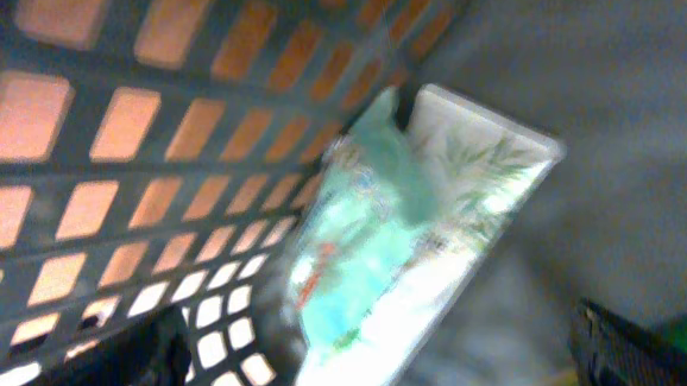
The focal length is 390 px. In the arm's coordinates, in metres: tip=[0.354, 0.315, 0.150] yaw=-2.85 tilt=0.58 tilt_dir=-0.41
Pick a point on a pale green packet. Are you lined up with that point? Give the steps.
Pale green packet: at (371, 216)
Spot straight below the gripper: (473, 239)
Offset right in the image ≈ -0.038 m
Offset up in the image ≈ 0.012 m
Image right, in the arm's axes = (cos(yaw), sin(yaw)) = (cos(-2.85), sin(-2.85)) = (-0.958, -0.287)
Image up, in the arm's axes = (-sin(yaw), cos(yaw)) = (0.287, -0.958)
Move = offset right · image right + offset up · image up = -0.038 · (-0.958, -0.287) + 0.012 · (0.287, -0.958) = (0.040, -0.001) m
Goal = tip + move = (0.354, 0.315) + (0.040, -0.001) = (0.394, 0.314) m
Distance to move = √(0.040² + (-0.001)²) = 0.040 m
Lined up (within 0.02 m)? 0.040 ≥ 0.02, so no
